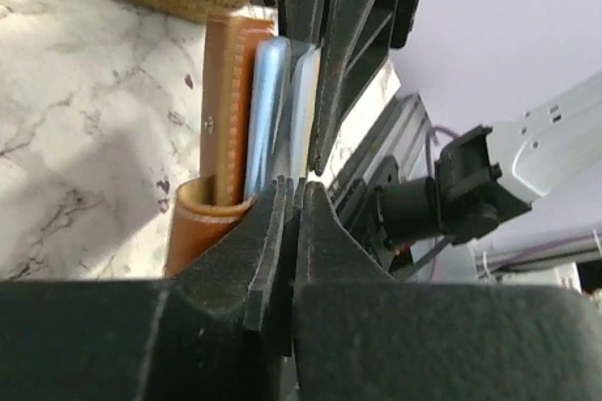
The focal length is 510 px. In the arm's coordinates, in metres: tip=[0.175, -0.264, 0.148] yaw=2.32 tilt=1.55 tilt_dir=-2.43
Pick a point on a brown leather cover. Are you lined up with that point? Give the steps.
Brown leather cover: at (199, 222)
Where the gripper would land if it went straight down: (21, 283)
Gap right in the image ≈ -0.026 m, after correcting for the viewing angle (in raw pixels, the point is right of the landing spot)
Gap up in the image ≈ -0.017 m, after correcting for the viewing angle (in raw pixels, the point is above the landing spot)
Image right, in the arm's axes = (cos(yaw), sin(yaw)) = (cos(2.32), sin(2.32)) = (-0.681, 0.732)
Image up, in the arm's axes = (-sin(yaw), cos(yaw)) = (-0.732, -0.681)
Move = gap right · image right + gap up · image up = -0.026 · (-0.681, 0.732) + (-0.017) · (-0.732, -0.681) = (0.030, -0.007) m
New position = tip + move = (0.175, -0.264) + (0.030, -0.007) = (0.205, -0.271) m
Distance to move = √(0.030² + (-0.007)²) = 0.031 m
Lined up (within 0.02 m)? 0.031 ≥ 0.02, so no
